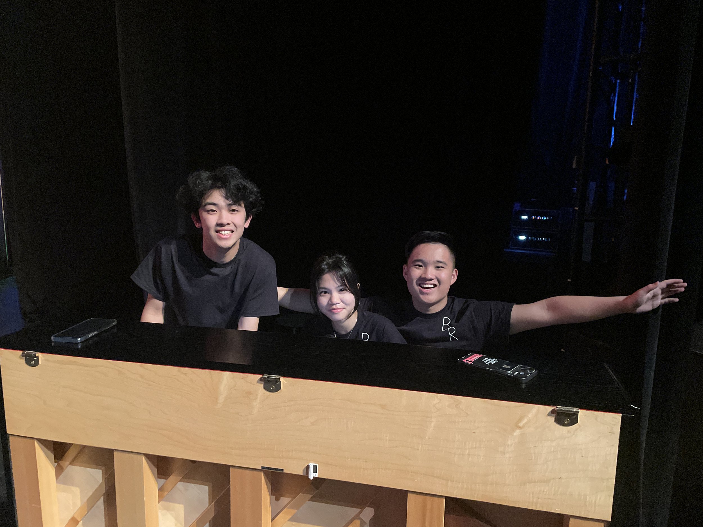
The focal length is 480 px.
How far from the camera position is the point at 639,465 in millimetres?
1324

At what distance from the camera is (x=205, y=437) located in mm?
1122

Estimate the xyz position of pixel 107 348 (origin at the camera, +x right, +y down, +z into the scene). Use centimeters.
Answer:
(-61, 21, 121)

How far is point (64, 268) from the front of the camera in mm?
1654

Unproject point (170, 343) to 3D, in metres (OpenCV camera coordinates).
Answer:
(-0.47, 0.21, 1.27)

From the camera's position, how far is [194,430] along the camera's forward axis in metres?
1.12

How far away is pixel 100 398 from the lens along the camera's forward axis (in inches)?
45.8

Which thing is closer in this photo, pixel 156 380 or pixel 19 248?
pixel 156 380

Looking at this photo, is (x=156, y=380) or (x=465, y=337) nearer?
(x=156, y=380)

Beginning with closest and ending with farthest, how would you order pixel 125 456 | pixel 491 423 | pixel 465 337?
pixel 491 423 < pixel 125 456 < pixel 465 337

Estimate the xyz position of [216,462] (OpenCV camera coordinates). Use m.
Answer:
(-0.32, 0.47, 1.13)

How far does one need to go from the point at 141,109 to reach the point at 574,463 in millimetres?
1501

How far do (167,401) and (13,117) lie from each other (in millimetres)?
1149

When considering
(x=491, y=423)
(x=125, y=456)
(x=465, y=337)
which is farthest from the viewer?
(x=465, y=337)

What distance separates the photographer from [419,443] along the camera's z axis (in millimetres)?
1023

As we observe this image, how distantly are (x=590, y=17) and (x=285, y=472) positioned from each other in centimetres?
132

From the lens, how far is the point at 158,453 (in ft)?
3.77

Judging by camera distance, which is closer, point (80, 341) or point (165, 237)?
point (80, 341)

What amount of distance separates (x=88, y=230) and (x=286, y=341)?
82 cm

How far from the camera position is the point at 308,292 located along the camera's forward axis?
149 centimetres

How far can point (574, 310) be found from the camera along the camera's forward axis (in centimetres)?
133

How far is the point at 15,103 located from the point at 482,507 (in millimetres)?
1840

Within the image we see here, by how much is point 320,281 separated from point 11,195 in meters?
1.10
